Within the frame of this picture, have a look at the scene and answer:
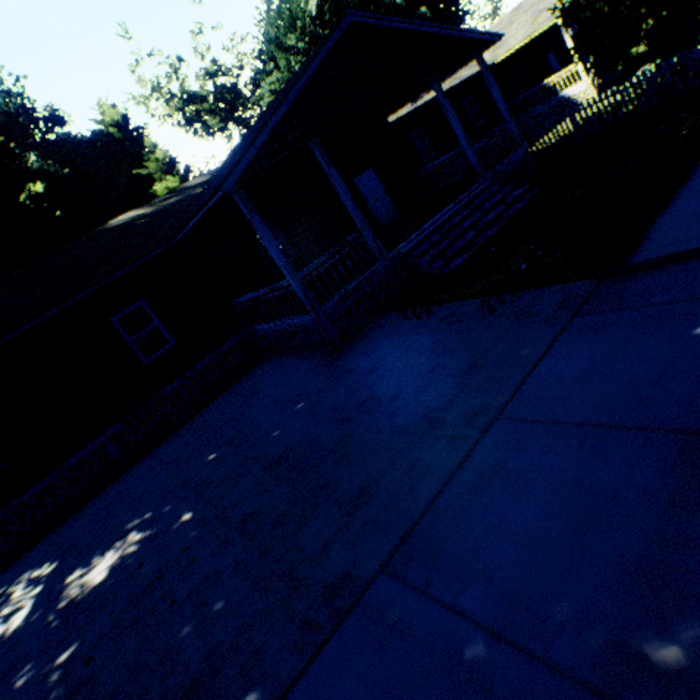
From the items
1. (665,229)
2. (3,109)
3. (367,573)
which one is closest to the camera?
(367,573)

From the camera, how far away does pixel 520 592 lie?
3658 mm

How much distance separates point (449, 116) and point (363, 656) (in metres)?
13.8

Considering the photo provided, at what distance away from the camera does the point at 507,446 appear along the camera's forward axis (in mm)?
5105

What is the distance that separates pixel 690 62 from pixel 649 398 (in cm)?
1356

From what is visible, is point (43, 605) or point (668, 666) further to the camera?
point (43, 605)

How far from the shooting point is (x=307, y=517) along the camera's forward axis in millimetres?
6153

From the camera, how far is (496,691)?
3199 mm

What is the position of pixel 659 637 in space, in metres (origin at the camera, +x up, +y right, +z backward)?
(-1.65, 1.80, -2.92)

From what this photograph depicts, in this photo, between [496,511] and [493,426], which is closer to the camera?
[496,511]

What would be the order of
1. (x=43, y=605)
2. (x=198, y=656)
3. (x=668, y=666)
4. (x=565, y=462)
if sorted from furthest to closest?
(x=43, y=605), (x=198, y=656), (x=565, y=462), (x=668, y=666)

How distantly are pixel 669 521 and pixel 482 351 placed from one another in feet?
13.1

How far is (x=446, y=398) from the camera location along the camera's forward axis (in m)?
6.66

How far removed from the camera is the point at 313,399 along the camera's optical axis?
9.49 meters

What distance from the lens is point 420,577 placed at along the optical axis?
171 inches

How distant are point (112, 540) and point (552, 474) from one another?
27.0 feet

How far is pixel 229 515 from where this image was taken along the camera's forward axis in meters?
7.36

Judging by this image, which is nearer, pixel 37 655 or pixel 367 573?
pixel 367 573

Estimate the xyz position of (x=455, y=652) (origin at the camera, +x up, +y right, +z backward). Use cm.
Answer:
(-213, 75, -358)

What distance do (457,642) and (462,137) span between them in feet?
44.4

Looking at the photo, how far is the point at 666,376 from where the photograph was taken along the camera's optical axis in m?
4.57

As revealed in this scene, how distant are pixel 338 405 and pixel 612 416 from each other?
15.9 feet

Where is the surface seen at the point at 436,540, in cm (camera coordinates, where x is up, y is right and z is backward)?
(-176, 81, -459)
